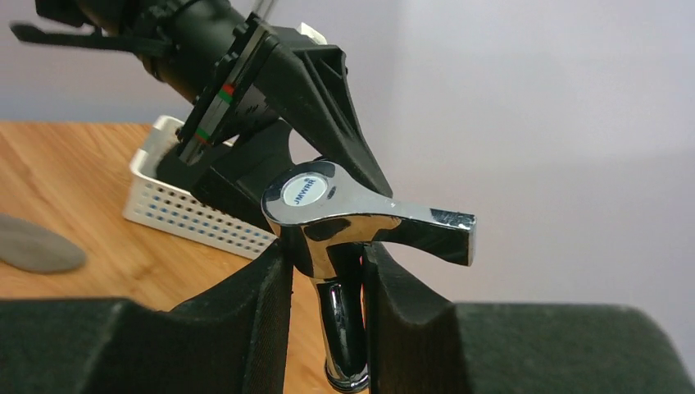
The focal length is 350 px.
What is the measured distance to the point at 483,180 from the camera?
68.3 cm

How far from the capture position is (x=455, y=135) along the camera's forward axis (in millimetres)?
690

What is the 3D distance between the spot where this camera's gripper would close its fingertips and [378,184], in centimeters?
3.4

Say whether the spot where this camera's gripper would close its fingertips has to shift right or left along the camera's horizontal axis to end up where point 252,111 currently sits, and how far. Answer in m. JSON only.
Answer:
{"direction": "left", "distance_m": 0.041}

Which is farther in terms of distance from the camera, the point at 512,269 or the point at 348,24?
the point at 348,24

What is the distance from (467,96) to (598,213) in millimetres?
312

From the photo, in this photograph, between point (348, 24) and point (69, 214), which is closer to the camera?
point (69, 214)

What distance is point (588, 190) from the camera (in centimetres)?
62.0

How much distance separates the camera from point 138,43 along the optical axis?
0.563ft

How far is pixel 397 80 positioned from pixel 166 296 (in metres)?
0.56

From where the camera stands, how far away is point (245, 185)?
17.5 centimetres

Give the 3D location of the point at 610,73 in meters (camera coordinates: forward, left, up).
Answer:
(0.583, -0.445, 0.203)

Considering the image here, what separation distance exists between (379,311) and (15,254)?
43.9 cm

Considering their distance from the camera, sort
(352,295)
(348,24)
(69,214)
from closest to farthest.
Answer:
(352,295) < (69,214) < (348,24)

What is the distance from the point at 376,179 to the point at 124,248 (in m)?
0.42

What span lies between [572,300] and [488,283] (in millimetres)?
148

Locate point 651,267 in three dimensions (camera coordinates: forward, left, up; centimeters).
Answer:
(59.9, -52.9, -12.4)

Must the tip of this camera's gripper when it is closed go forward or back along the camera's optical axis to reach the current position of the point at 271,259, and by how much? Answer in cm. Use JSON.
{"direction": "back", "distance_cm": 3.9}

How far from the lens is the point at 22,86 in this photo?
1.698 ft

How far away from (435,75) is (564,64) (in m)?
0.22

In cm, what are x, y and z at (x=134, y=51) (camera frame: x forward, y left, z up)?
(17.4, 10.5, 7.1)

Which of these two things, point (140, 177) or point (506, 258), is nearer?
point (140, 177)

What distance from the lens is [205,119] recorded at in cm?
16.2

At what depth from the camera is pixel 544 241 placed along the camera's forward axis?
65.8 cm

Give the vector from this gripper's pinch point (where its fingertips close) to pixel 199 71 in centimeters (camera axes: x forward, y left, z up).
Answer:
(2.7, 6.7, 8.1)

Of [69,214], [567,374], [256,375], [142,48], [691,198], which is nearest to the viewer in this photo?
[567,374]

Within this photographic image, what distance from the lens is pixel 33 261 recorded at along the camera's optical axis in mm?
365
